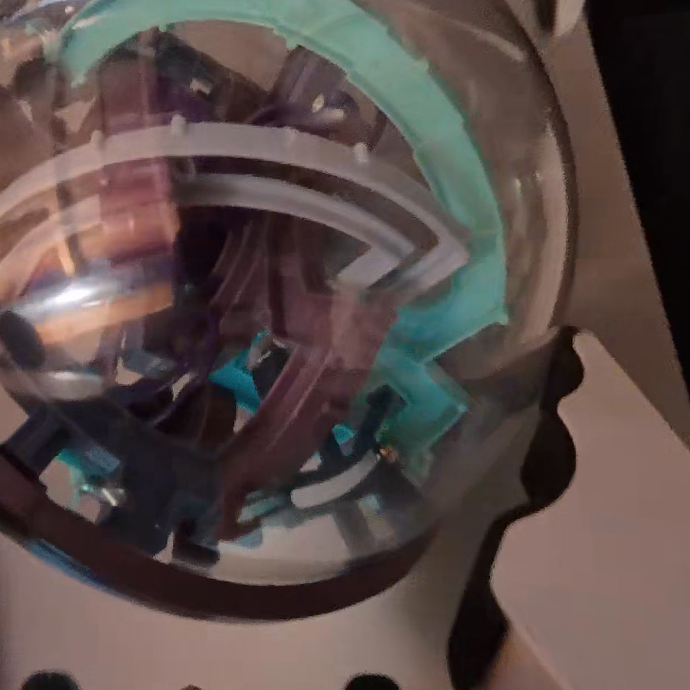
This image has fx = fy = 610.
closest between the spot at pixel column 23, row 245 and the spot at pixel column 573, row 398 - the spot at pixel column 23, row 245
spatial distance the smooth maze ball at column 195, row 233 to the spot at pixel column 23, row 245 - 0.026 m
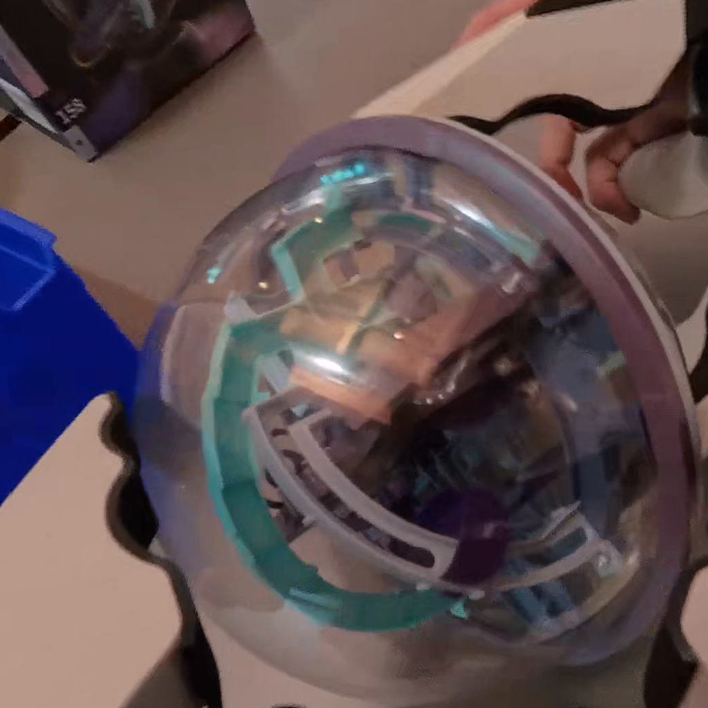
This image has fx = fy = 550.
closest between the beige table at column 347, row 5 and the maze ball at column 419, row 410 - the maze ball
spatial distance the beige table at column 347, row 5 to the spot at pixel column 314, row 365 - 0.455 m
